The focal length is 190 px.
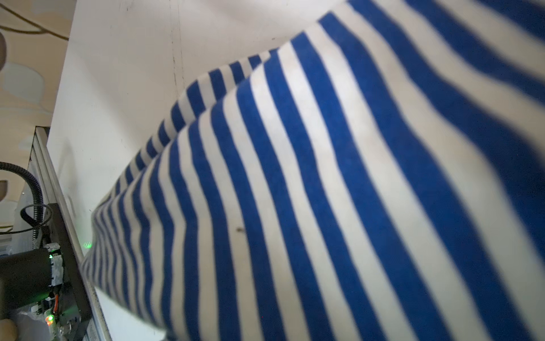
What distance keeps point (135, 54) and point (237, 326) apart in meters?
0.251

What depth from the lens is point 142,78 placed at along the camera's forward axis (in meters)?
0.192

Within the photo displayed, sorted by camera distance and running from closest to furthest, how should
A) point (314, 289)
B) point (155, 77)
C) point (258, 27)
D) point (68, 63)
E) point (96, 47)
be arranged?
point (314, 289) → point (258, 27) → point (155, 77) → point (96, 47) → point (68, 63)

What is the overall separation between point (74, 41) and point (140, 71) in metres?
0.233

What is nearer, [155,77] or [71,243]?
[155,77]

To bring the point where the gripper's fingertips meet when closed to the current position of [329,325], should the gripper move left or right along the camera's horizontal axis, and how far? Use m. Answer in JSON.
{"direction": "right", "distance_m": 0.017}

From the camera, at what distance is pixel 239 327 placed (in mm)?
74

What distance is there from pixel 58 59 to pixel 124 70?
0.325 m

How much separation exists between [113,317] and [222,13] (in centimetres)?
30.1

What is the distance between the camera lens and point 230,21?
131 mm

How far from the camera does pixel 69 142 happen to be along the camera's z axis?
0.977 ft

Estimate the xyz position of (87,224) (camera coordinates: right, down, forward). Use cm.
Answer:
(-25.6, 7.3, 25.5)

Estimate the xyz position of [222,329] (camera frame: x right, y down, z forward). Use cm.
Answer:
(-2.2, 6.2, 7.7)

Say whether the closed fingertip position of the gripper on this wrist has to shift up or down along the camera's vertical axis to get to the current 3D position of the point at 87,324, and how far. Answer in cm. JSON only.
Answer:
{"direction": "down", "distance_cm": 13.1}

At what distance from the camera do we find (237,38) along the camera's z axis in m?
0.127

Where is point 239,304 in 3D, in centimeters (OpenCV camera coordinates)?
(-1.5, 5.2, 7.6)

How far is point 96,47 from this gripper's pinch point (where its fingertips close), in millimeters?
355

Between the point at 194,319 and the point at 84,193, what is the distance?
291 millimetres

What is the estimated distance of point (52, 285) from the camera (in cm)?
24.8

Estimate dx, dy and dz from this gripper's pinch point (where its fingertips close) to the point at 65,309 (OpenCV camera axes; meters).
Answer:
(-0.265, 0.118, 0.145)

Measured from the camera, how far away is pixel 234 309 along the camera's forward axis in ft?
0.250

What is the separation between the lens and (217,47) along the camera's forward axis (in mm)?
137

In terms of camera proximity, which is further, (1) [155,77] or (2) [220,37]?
(1) [155,77]

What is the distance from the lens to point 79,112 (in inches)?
10.96

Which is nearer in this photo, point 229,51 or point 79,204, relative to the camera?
point 229,51

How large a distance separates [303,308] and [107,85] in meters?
0.310

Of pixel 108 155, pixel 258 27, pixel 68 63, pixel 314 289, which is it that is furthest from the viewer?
pixel 68 63
